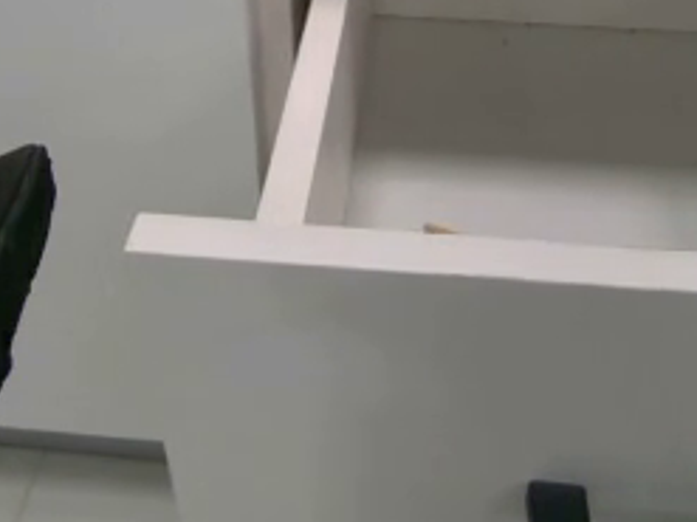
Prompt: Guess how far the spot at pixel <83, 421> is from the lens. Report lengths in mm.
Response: Approximately 708 mm

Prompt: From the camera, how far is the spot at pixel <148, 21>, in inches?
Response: Approximately 18.7 in

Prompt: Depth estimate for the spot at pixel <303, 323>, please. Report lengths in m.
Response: Approximately 0.284 m

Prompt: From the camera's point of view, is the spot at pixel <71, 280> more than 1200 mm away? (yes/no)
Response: No

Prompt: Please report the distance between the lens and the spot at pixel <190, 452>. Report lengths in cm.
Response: Approximately 33.9 cm

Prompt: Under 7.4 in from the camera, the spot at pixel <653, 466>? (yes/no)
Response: No

